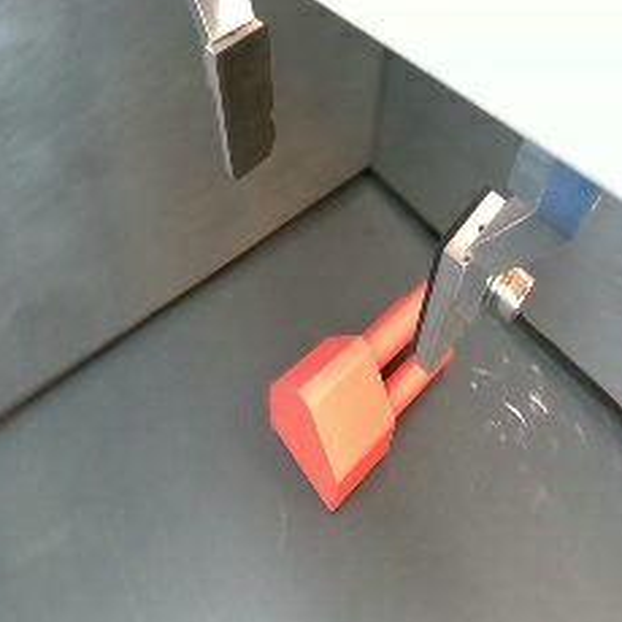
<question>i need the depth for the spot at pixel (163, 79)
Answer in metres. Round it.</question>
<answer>0.27 metres.</answer>
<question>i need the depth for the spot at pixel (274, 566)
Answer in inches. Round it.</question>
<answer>8 inches.</answer>
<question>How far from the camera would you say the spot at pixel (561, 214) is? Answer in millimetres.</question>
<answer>89 millimetres.</answer>
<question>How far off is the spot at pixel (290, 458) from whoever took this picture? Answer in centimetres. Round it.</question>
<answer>23 centimetres.</answer>
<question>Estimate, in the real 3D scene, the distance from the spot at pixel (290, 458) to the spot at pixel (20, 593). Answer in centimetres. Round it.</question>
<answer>14 centimetres.</answer>
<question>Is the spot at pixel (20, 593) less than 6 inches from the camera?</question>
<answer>Nope.</answer>
